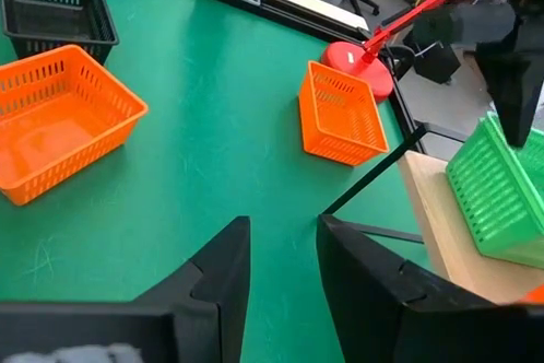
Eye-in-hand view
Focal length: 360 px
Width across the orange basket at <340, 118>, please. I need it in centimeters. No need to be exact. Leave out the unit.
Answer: 12
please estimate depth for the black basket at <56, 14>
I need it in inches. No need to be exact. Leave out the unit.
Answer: 18
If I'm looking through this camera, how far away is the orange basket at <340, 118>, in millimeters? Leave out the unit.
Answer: 560
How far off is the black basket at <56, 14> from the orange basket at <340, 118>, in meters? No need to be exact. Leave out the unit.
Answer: 0.42
